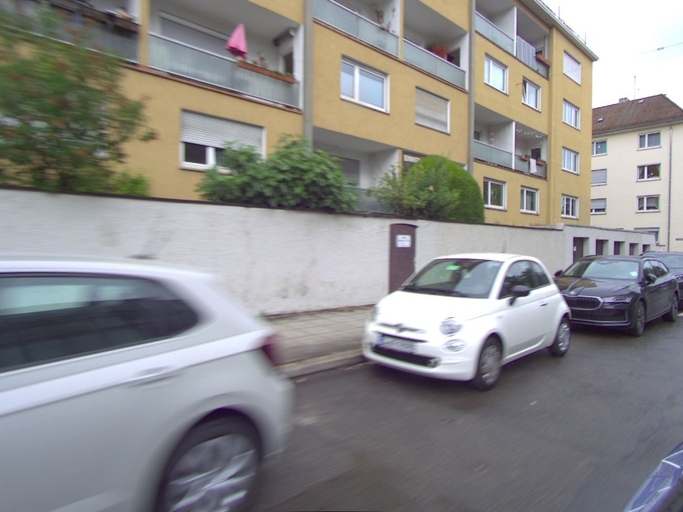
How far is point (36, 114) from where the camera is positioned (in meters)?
4.97

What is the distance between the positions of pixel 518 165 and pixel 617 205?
27334mm

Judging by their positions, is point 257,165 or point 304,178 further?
point 304,178

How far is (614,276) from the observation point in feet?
27.7

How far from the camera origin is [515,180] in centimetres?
2213

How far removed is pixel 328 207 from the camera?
29.4ft

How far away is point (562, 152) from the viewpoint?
83.8 ft

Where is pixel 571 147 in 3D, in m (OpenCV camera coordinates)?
(14.42, -6.55, 26.76)

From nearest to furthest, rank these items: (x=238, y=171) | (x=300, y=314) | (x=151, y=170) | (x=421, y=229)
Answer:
1. (x=238, y=171)
2. (x=300, y=314)
3. (x=151, y=170)
4. (x=421, y=229)

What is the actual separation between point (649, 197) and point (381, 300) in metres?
46.0

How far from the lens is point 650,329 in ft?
28.3

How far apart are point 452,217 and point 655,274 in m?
5.68

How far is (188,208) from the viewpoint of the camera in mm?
6953

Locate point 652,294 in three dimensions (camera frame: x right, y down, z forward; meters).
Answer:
(6.04, 0.71, 8.34)

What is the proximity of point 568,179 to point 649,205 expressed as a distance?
69.4 ft

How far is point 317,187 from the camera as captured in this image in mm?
8405

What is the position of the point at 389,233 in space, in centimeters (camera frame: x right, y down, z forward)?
(116, -53, 1035)

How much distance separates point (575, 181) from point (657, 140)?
21.1 m

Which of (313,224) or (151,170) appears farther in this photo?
(151,170)

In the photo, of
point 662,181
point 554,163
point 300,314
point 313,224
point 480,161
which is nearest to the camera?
point 300,314

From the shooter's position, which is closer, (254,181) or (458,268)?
(458,268)

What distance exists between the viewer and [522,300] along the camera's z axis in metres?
5.31

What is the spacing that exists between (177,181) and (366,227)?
4.63 meters
